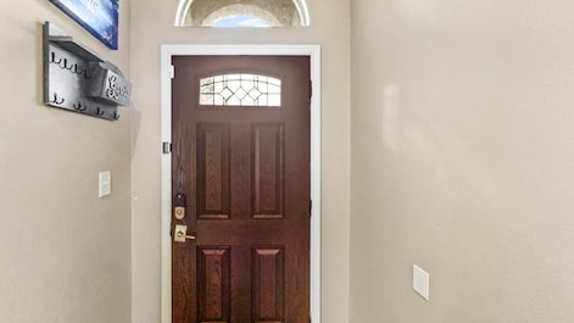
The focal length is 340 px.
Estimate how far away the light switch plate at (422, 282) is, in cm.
132.4
